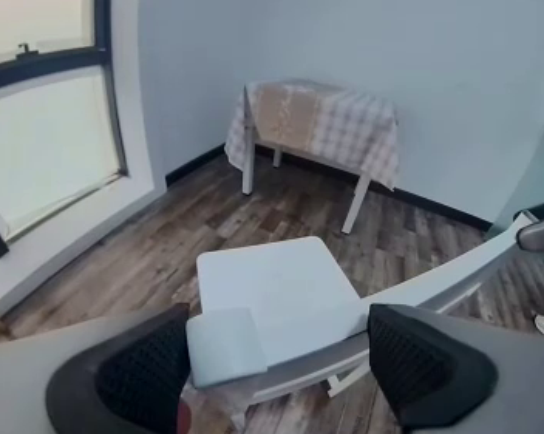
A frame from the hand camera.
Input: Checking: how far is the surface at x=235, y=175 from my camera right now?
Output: I'd estimate 178.8 centimetres.
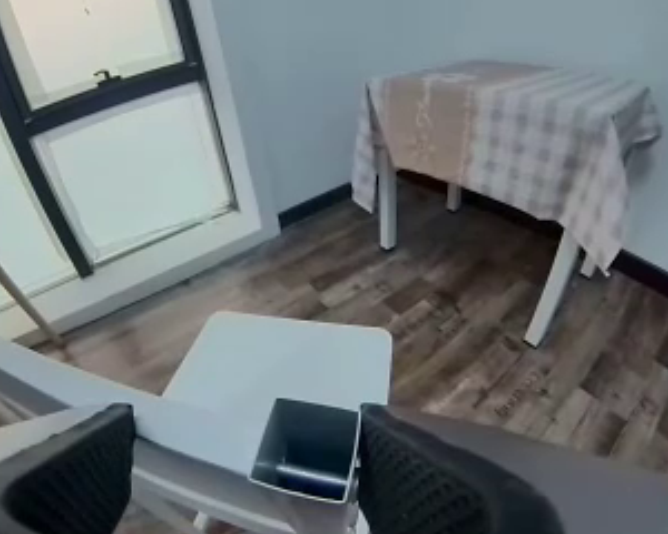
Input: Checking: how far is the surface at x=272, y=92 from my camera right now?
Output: I'd estimate 138.4 centimetres.
